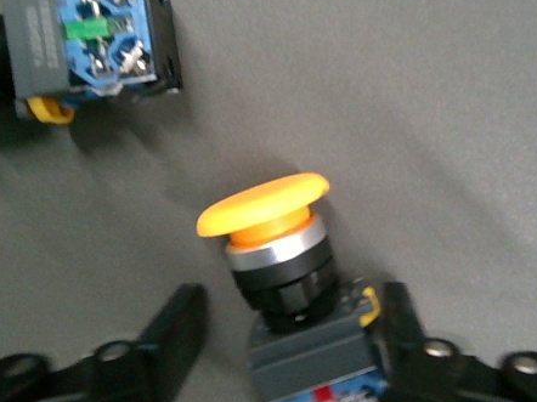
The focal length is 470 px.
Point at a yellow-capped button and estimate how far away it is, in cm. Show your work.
Location: (267, 211)
Endpoints: (206, 236), (330, 186)
Apparent size = √((330 − 206)² + (236 − 186)²) = 134 px
Real size ≈ 3.7 cm
Distance from the camera = focal length × real size / apparent size = 470 × 3.7 / 134 = 13.0 cm
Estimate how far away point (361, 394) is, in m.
0.131
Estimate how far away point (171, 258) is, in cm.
15.5
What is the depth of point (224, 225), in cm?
12.8
